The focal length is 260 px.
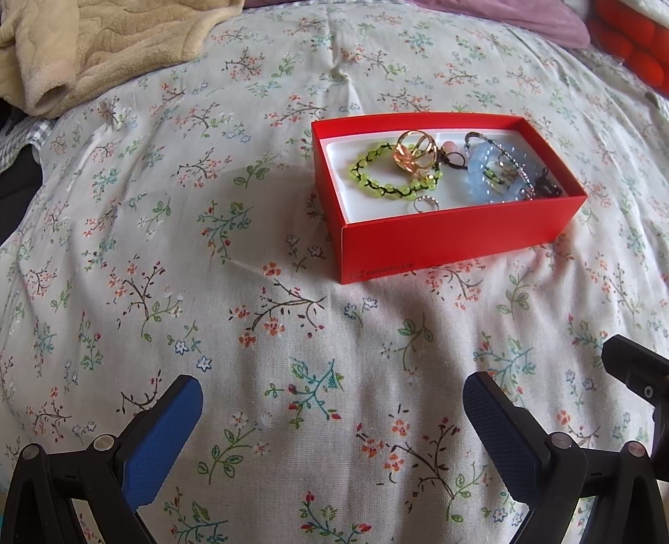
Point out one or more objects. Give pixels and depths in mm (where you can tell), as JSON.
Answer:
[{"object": "red box", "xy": [439, 242], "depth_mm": 172}, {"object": "floral bedspread", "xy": [208, 293], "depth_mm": 189}, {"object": "small silver ring", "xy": [426, 204]}, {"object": "green beaded bracelet", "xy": [376, 184]}]

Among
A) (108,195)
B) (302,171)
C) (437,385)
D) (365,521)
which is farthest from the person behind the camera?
(108,195)

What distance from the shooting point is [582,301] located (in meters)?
0.178

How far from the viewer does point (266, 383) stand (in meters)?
0.163

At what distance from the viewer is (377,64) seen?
0.997 feet

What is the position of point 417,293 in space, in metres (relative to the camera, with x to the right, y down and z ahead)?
(0.052, 0.007, 0.188)

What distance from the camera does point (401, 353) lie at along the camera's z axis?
0.175 meters

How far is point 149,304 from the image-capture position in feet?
0.618

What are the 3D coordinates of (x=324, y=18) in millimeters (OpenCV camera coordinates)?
(-15, -382, 324)

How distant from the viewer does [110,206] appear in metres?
0.254

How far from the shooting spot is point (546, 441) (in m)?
0.061

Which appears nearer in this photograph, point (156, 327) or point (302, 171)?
point (156, 327)

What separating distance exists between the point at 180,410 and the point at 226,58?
0.431 metres

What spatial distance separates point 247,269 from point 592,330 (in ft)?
0.837

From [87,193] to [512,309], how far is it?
453mm

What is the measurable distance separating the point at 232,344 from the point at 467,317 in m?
0.146

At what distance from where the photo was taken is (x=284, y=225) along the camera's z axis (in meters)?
0.211

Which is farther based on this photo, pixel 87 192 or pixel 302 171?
pixel 87 192
